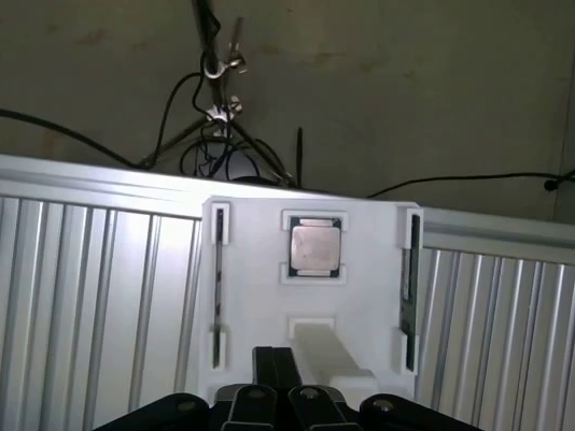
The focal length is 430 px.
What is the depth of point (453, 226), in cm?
39.2
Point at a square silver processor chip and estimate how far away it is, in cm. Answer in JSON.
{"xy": [316, 238], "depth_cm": 36.6}
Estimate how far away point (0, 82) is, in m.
1.215
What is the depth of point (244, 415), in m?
0.099
